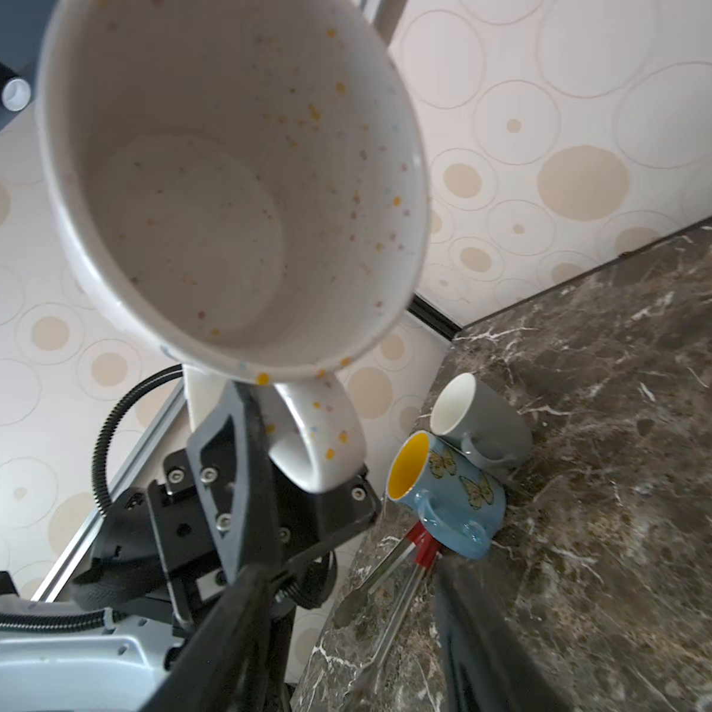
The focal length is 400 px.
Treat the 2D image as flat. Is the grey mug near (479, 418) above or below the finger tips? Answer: Above
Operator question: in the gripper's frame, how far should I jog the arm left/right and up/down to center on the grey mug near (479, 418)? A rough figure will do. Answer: Right by 14 cm; down by 17 cm
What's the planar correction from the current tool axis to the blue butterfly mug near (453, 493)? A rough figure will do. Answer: Right by 11 cm; down by 23 cm
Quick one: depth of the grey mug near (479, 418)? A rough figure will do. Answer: 44 cm
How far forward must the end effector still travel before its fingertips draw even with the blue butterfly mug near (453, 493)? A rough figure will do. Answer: 26 cm
